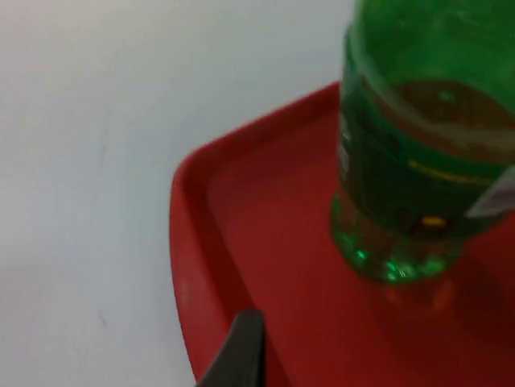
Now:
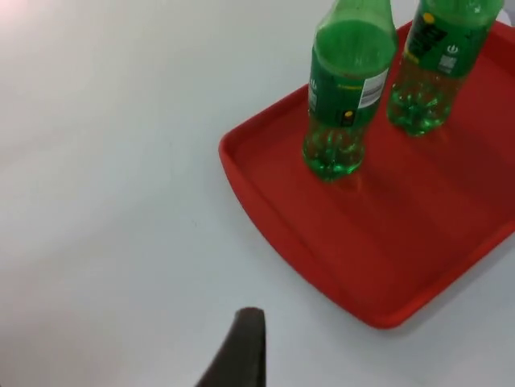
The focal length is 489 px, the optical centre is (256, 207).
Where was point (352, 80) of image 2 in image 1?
[464, 160]
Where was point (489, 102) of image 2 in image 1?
out of view
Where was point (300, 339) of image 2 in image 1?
out of view
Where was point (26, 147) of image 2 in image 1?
out of view
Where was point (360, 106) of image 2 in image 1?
[473, 213]
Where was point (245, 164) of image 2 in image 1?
[219, 214]
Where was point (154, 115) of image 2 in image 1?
[85, 88]
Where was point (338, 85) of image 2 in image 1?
[410, 161]
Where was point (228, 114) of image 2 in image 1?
[212, 100]
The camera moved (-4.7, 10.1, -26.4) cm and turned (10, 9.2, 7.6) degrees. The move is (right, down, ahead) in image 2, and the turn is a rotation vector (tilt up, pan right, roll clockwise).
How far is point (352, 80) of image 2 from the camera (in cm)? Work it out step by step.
Match in image 1: (464, 160)
Lens distortion: small
With the camera's turn undone = (464, 160) rotated by (-10, -9.2, -7.6) degrees = (374, 225)
Parallax in y = 225 - 80 = 145 px
Pixels from centre = 225 - 207 = 18 px
Depth = (focal length · move down - pixels from centre · move ahead) / parallax = (489 · 10.1 - 18 · (-26.4)) / 145 = (4938.9 - (-475.2)) / 145 = 5414.1 / 145 = 37.3 cm
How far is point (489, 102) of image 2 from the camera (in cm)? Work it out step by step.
Match in image 1: out of view, so can't triangulate
Estimated depth ≈ 55.4 cm
